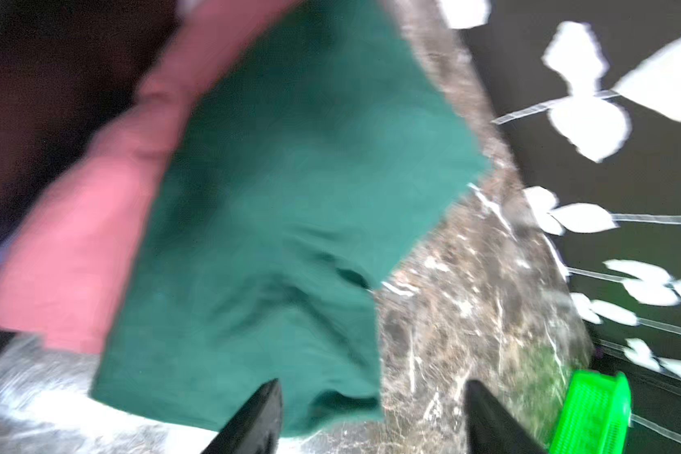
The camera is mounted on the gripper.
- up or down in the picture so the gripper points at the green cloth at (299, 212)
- Up.
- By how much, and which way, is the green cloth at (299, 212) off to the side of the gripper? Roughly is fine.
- 4 centimeters left.
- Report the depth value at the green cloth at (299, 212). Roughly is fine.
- 17 centimeters.
